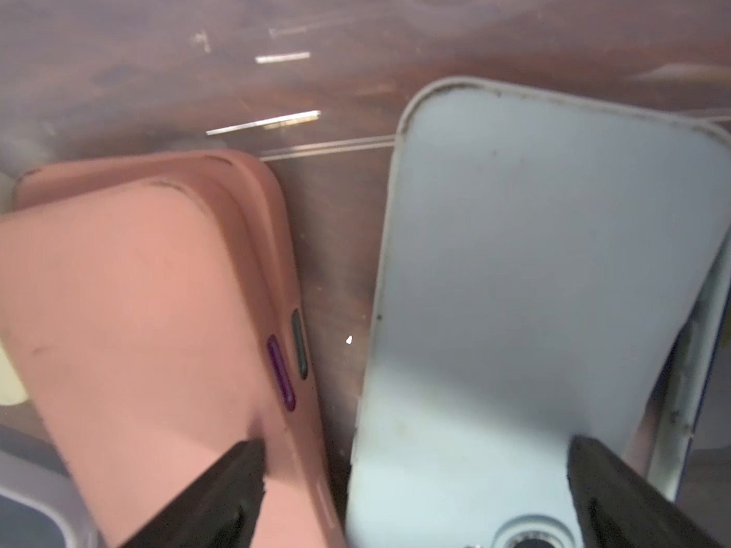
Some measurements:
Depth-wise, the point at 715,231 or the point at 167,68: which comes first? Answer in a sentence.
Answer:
Comparing the point at 715,231 and the point at 167,68, the smaller distance from the camera belongs to the point at 715,231.
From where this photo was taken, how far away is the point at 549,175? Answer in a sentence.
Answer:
Looking through the camera, the point at 549,175 is about 7.2 cm away.
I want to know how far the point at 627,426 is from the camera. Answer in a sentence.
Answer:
The depth of the point at 627,426 is 8.6 cm.
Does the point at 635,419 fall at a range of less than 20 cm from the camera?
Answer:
Yes.
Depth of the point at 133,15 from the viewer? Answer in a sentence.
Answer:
In this image, the depth of the point at 133,15 is roughly 9.0 cm.
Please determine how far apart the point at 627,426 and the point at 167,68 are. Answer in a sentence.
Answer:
Going straight from the point at 627,426 to the point at 167,68 covers 14.6 cm.
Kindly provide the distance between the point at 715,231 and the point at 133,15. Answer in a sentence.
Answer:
From the point at 715,231 to the point at 133,15 it is 14.4 cm.
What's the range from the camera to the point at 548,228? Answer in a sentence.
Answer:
The z-distance from the camera to the point at 548,228 is 7.5 cm.
